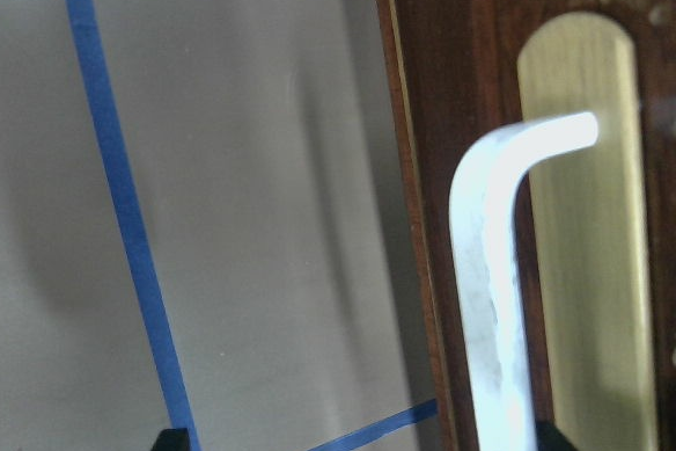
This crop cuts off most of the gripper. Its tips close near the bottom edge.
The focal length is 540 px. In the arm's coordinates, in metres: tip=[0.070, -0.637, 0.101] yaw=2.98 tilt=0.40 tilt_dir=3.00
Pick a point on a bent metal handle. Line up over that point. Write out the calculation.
Bent metal handle: at (494, 166)
Going straight down, the gripper lands at: (250, 345)
Error right in the image ~ 0.019 m
Error up in the image ~ 0.079 m
Image right, in the arm's axes = (cos(yaw), sin(yaw)) = (cos(2.98), sin(2.98)) = (-0.987, 0.161)
Image up, in the arm's axes = (-sin(yaw), cos(yaw)) = (-0.161, -0.987)
Move = error right * image right + error up * image up = 0.019 * (-0.987, 0.161) + 0.079 * (-0.161, -0.987) = (-0.031, -0.075) m
New position = tip + move = (0.070, -0.637) + (-0.031, -0.075) = (0.039, -0.712) m
Length of the move = sqrt((-0.031)**2 + (-0.075)**2) = 0.081 m
Lined up already (within 0.02 m)? 0.081 >= 0.02, so no
